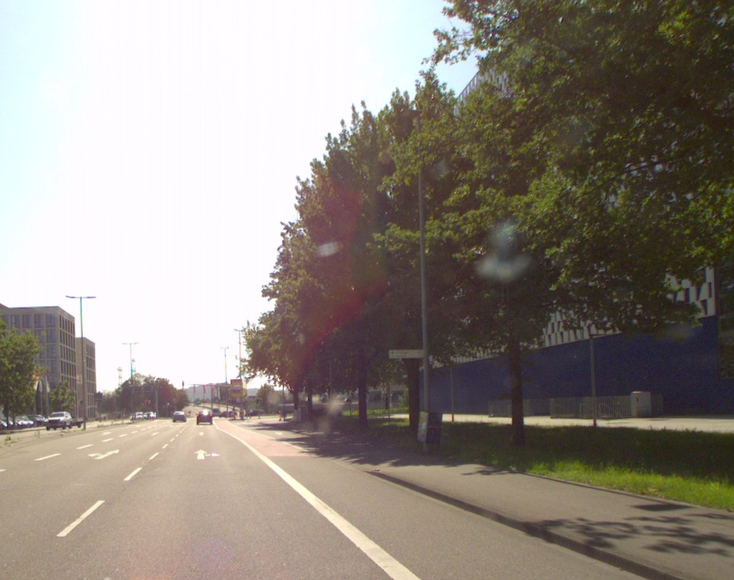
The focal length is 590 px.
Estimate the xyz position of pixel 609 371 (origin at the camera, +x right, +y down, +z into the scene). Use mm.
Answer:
(13951, 5182, 40346)

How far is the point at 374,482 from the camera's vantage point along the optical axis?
40.0ft

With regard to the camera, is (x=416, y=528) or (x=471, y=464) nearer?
(x=416, y=528)

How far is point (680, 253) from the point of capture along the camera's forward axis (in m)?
18.6

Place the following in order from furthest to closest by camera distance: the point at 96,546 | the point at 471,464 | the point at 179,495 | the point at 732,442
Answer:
the point at 732,442
the point at 471,464
the point at 179,495
the point at 96,546

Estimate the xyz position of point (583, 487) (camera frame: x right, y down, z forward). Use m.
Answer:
(3.33, 3.16, 10.18)

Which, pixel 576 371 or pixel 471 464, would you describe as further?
pixel 576 371

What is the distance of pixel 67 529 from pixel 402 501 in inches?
211

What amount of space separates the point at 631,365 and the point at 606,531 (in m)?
33.9

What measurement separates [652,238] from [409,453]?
26.5 feet

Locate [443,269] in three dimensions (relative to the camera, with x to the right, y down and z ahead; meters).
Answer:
(2.09, -0.53, 19.82)

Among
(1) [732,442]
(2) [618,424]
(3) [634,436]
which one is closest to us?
(1) [732,442]

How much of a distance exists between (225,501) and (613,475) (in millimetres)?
6381

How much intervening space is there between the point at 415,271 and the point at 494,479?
1053cm

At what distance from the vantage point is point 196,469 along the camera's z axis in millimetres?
14284

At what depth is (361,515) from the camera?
815 centimetres

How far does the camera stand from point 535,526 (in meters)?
7.38

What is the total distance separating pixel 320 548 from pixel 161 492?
5229 millimetres

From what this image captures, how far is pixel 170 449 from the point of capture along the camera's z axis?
2249cm

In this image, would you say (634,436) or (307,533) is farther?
(634,436)

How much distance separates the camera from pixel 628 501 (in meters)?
8.87

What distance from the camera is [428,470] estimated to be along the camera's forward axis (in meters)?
13.4

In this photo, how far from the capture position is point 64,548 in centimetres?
559
